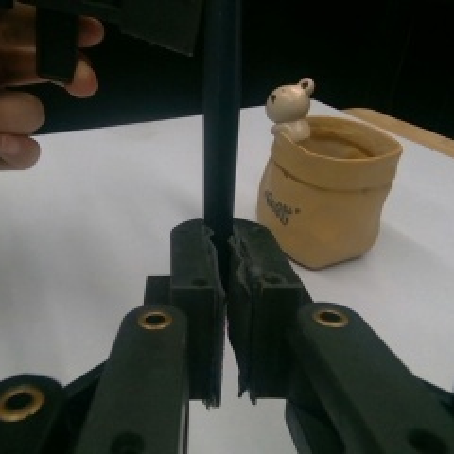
Operator: Looking at the tan sack-shaped cup, how wide is it? Tell me briefly.
Robot: About 7.4cm, judging by the image.
Operator: please estimate depth for the tan sack-shaped cup
Tell me briefly.
Robot: The depth is 22.6cm.
